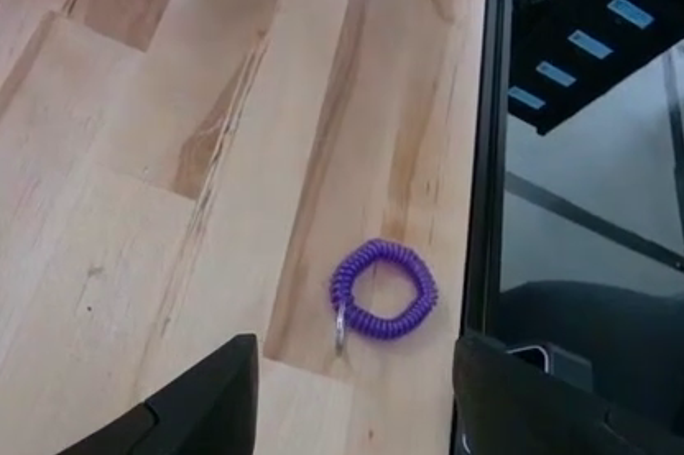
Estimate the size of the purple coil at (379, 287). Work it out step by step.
Real size ≈ 4.4 cm
Opposite edges: (348, 256), (416, 325)
Apparent size = √((416 − 348)² + (325 − 256)²) = 97 px
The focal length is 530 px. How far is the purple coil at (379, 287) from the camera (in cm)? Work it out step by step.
Distance from the camera = focal length × real size / apparent size = 530 × 4.4 / 97 = 24.0 cm
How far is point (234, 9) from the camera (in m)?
0.27
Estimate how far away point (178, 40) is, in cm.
25.3
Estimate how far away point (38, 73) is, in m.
0.22
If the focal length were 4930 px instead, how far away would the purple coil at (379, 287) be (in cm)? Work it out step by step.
Distance from the camera = focal length × real size / apparent size = 4930 × 4.4 / 97 = 223.6 cm
